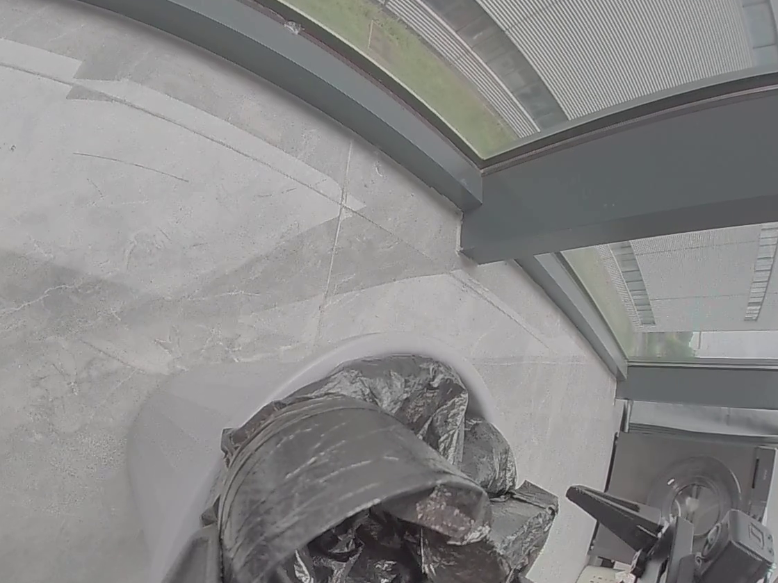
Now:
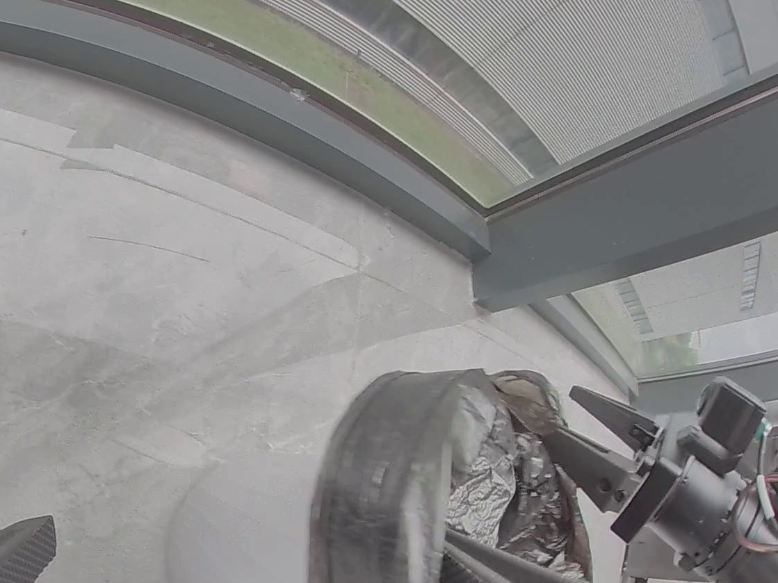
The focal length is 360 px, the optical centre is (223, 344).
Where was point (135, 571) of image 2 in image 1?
[99, 468]
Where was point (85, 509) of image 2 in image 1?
[55, 405]
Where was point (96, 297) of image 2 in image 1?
[76, 209]
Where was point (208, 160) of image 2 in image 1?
[196, 87]
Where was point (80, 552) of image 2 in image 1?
[49, 446]
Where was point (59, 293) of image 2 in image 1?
[42, 204]
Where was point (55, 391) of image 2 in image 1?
[33, 294]
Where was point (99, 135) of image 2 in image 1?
[90, 59]
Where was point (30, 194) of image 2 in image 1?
[21, 114]
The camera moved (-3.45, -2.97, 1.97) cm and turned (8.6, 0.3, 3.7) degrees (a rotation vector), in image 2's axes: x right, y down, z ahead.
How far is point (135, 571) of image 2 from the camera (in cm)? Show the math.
In image 1: (99, 468)
Lens distortion: too large to triangulate
Depth ≈ 29.3 cm
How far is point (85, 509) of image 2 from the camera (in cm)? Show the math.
In image 1: (55, 405)
Lens distortion: too large to triangulate
Depth ≈ 28.8 cm
